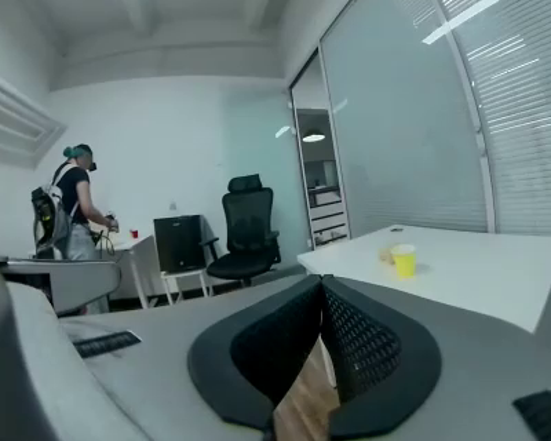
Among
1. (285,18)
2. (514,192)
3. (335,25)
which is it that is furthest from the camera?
(285,18)

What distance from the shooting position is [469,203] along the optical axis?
2.050 feet

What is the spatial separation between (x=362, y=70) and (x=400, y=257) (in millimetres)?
1186

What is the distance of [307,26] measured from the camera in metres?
1.500

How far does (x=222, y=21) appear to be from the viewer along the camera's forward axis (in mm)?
2065

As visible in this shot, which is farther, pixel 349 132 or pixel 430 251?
pixel 349 132

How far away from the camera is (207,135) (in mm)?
2188

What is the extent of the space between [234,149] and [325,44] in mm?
1449

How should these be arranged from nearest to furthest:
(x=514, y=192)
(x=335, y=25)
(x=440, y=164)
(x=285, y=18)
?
(x=514, y=192), (x=440, y=164), (x=335, y=25), (x=285, y=18)

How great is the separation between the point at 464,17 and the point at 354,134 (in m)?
0.961

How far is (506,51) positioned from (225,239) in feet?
8.372

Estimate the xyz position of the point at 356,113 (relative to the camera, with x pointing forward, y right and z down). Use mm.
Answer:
(1185, 525, -708)

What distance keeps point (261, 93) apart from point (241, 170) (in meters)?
1.002

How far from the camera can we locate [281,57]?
2.268 meters

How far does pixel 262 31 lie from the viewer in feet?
7.211

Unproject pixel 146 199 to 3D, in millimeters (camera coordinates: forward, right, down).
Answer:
(2115, -1356, -168)

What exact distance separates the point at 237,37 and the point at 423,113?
2.718m

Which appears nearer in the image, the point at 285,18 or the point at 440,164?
the point at 440,164

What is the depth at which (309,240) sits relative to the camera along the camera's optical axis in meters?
2.553

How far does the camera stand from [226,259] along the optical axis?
1.836 m

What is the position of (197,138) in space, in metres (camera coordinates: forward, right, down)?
(2.170, -0.887, -0.855)

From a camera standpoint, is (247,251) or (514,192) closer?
(514,192)

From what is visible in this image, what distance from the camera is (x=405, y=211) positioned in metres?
0.994
